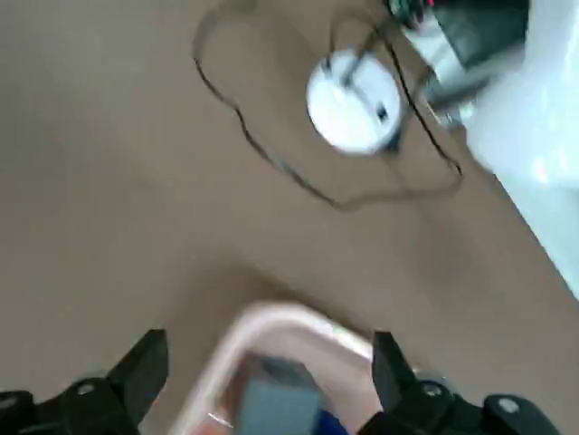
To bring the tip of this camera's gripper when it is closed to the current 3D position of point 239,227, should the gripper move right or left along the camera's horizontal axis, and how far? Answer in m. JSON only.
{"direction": "left", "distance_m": 0.062}

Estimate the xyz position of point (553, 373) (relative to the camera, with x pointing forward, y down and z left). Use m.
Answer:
(0.602, 0.261, -0.453)

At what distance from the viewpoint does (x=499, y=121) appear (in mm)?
347

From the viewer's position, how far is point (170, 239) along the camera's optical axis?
0.46 m

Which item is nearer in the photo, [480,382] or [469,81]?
[469,81]

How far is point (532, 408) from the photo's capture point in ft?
0.29

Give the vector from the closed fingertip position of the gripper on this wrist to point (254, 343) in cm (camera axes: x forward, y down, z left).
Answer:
(32.3, 11.4, 4.2)

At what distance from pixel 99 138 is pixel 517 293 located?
675 mm

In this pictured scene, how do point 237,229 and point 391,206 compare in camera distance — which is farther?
point 391,206

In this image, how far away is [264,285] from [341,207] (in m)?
0.16

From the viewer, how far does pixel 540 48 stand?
0.983 ft

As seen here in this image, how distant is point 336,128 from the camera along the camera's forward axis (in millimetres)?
502

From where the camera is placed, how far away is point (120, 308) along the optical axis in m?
0.45

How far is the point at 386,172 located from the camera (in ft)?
1.73

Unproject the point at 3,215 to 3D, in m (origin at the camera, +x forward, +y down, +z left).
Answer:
(0.416, -0.009, 0.345)

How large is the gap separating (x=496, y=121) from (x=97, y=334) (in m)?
0.52

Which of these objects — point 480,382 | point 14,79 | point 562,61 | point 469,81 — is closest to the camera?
point 562,61

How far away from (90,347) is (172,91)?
1.128ft

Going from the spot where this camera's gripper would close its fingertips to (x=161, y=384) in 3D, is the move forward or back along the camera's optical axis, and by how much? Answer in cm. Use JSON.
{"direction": "back", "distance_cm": 2.2}

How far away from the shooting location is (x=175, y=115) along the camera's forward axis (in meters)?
0.46

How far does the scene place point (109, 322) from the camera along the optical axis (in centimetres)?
44.5

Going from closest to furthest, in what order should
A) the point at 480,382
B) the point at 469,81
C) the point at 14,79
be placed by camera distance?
the point at 14,79 < the point at 469,81 < the point at 480,382

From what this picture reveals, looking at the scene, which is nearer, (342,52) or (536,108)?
(536,108)

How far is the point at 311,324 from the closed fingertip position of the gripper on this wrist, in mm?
208

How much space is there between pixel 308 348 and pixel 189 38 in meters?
0.45

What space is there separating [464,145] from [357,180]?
194 mm

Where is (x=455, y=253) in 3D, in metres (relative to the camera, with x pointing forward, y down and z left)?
(0.557, 0.049, -0.262)
